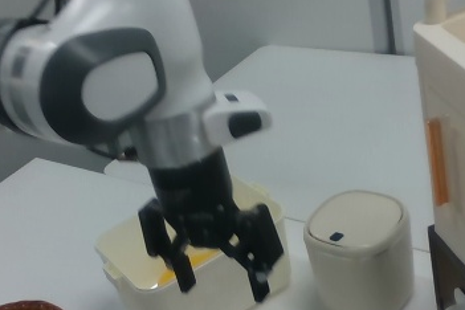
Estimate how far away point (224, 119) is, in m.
0.724
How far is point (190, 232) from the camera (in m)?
0.797
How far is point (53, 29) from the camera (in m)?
0.646
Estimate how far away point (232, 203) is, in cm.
77.2
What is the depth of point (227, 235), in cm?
77.8
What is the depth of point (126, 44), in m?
0.638
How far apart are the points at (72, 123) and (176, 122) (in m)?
0.108
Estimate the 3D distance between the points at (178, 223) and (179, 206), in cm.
5.4
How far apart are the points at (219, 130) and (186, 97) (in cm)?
4.6
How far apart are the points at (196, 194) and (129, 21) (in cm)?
17.4
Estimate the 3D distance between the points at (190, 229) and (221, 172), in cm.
7.4
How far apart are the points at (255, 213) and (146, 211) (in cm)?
12.4
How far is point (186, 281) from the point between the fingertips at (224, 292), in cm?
4.4
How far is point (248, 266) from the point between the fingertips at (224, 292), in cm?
6.7
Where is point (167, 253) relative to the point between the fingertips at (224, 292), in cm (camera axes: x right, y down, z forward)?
-5.9, -4.0, -0.6
